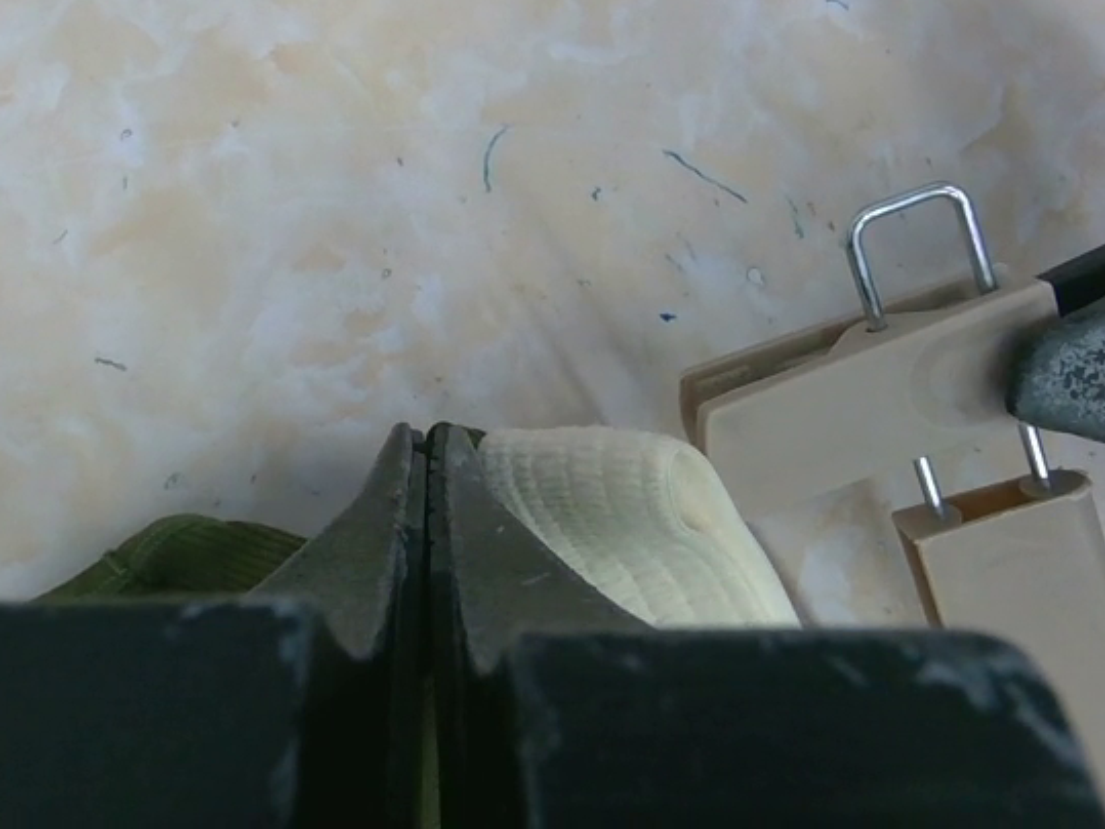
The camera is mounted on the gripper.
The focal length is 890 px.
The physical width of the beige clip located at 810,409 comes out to 0.023 metres.
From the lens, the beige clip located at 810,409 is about 0.133 metres away.
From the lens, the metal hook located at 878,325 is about 0.138 metres away.
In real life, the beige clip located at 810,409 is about 0.050 metres long.
